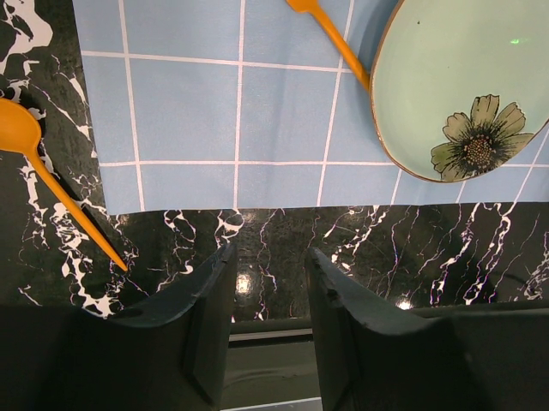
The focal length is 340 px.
Pixel (192, 227) lies at roughly 31.9 cm from the camera.
Of the pair pixel (531, 263) and pixel (528, 109), the one farther out is pixel (531, 263).
Measured in 3D, the distance from pixel (79, 233) to pixel (255, 270) is 17.2 cm.
Of the pair pixel (79, 233) and pixel (255, 270), the one farther out is pixel (255, 270).
Between pixel (195, 128) and pixel (528, 109), the distance is 31.4 cm.
distance from pixel (192, 227) to pixel (432, 116) is roughly 24.7 cm
Measured from the camera, pixel (195, 128) is 27.5 cm away.
